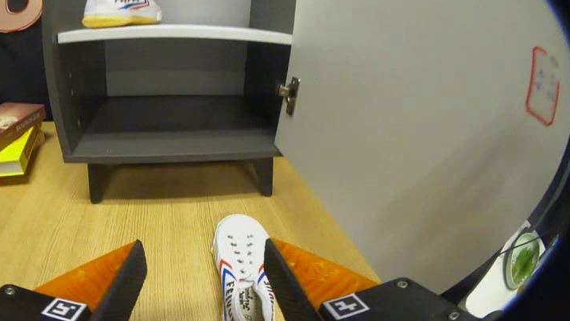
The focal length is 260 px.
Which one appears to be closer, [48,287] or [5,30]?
[48,287]

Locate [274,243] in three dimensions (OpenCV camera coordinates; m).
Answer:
(-0.003, 0.055, 0.145)

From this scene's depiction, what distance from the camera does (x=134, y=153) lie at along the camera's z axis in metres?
0.304

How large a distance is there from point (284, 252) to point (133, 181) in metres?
0.387

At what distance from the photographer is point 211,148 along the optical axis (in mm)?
360

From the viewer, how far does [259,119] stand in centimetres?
49.5

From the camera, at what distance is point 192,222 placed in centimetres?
36.7

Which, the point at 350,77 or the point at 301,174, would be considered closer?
the point at 350,77

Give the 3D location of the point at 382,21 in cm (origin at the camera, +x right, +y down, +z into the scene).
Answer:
(10.1, -13.6, 19.5)

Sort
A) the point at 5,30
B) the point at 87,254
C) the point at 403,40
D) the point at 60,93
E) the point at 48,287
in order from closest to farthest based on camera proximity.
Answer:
the point at 48,287, the point at 403,40, the point at 60,93, the point at 87,254, the point at 5,30

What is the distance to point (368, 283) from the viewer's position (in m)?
0.101

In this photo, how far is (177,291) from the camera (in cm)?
26.0

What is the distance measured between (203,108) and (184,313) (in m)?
0.419

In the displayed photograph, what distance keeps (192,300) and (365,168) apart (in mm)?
254

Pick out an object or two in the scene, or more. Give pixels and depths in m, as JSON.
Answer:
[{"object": "dark grey shoe cabinet", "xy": [73, 1], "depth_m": 0.200}]

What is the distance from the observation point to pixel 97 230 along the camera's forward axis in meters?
0.297

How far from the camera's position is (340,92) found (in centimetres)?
27.2

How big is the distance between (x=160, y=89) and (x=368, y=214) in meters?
0.513
